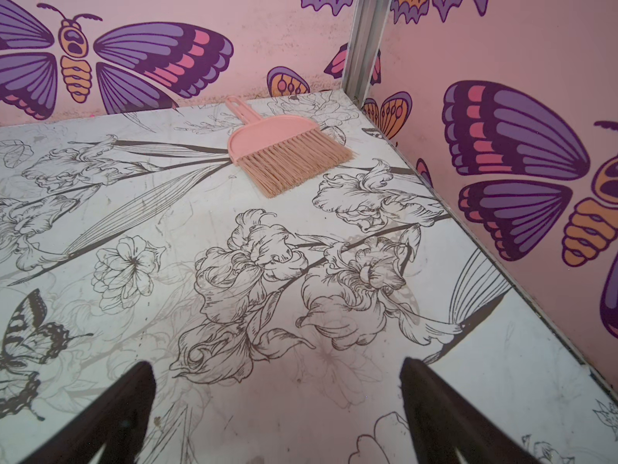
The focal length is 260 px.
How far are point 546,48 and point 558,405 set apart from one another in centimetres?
23.9

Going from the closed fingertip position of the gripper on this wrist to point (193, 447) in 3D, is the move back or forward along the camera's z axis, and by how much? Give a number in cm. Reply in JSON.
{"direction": "forward", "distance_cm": 4.3}

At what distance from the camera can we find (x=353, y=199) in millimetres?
269

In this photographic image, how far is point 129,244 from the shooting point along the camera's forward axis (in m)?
0.206

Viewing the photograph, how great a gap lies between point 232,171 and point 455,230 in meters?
0.226

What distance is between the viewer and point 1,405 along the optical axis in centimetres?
13.2

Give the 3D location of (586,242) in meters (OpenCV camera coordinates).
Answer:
(0.210, 0.007, 0.227)

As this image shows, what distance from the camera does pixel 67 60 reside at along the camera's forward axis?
290 mm

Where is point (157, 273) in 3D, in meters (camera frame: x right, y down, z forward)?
(-0.121, 0.031, 0.194)

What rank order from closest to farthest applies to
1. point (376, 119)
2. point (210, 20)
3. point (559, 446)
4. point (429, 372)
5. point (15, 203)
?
point (429, 372) < point (559, 446) < point (15, 203) < point (210, 20) < point (376, 119)

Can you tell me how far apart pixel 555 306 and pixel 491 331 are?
3.84 inches

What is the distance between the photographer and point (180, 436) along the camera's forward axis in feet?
0.458

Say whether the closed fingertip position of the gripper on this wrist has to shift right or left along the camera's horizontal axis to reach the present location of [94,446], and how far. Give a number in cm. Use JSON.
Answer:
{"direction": "left", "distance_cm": 4.3}

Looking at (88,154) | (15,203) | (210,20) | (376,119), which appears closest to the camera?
(15,203)

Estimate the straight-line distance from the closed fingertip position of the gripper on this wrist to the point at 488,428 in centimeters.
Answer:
6.0

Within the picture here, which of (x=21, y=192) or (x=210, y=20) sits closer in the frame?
(x=21, y=192)

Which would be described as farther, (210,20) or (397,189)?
(210,20)

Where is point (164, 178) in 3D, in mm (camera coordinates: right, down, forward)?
(-153, -53, 259)

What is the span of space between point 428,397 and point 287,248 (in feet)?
0.503

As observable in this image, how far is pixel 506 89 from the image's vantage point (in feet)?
0.838

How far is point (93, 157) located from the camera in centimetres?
26.5

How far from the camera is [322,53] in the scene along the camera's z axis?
14.87 inches

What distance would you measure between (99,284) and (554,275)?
37.3 cm

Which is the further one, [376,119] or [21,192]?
[376,119]

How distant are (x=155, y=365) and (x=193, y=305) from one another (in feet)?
0.135

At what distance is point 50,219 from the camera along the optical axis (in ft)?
0.690

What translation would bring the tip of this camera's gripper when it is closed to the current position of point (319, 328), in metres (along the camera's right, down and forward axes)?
(0.017, 0.014, 0.092)
